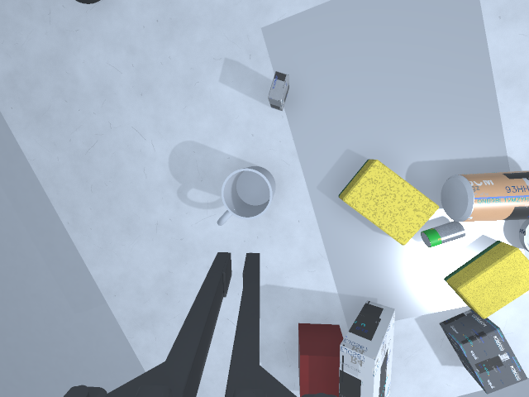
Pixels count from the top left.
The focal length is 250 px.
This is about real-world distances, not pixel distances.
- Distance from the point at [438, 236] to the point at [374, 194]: 0.117 m
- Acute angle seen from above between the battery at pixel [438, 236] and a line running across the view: 22 degrees
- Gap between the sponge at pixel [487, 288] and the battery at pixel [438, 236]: 0.047 m
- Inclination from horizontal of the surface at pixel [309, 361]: 0 degrees
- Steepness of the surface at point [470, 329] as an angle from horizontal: 90 degrees
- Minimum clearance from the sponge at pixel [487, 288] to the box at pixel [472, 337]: 0.006 m
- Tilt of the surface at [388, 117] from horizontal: 0 degrees
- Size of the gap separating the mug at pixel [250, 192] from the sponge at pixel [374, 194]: 0.100 m
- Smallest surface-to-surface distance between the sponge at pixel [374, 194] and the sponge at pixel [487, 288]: 0.103 m
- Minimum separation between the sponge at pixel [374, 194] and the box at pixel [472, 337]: 0.167 m
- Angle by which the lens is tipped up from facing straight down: 11 degrees
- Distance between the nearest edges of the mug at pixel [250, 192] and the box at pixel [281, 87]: 0.091 m
